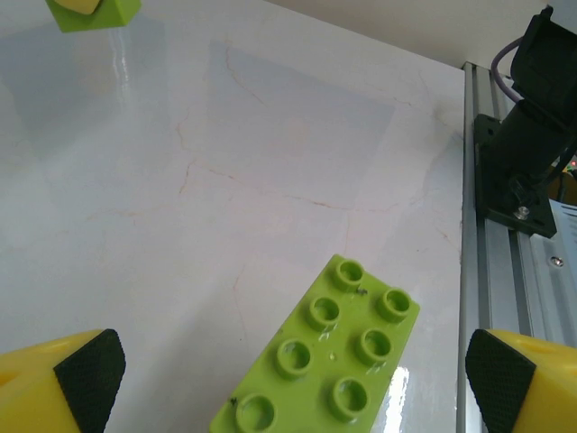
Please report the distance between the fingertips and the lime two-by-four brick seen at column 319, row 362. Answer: 8 mm
